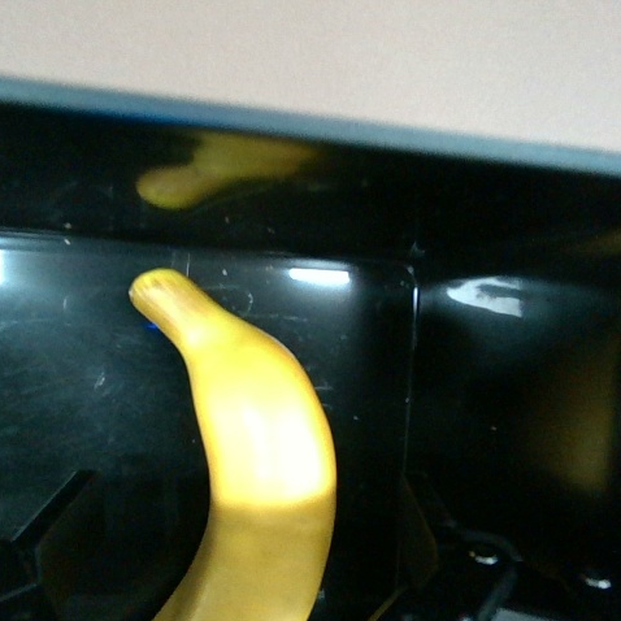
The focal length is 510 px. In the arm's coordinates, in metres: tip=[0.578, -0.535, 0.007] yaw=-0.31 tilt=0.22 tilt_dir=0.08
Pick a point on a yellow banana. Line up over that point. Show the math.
Yellow banana: at (253, 455)
Spot straight below the gripper: (251, 507)
Error right in the picture ≈ -0.003 m
Error up in the picture ≈ 0.025 m
Picture right, in the arm's axes = (cos(yaw), sin(yaw)) = (cos(-0.31), sin(-0.31)) = (0.952, -0.305)
Picture up, in the arm's axes = (-sin(yaw), cos(yaw)) = (0.305, 0.952)
Move = error right × picture right + error up × picture up = -0.003 × (0.952, -0.305) + 0.025 × (0.305, 0.952) = (0.005, 0.025) m
Goal = tip + move = (0.578, -0.535) + (0.005, 0.025) = (0.583, -0.510) m
Distance to move = √(0.005² + 0.025²) = 0.025 m
Lined up before moving (within 0.02 m)? 0.025 ≥ 0.02, so no
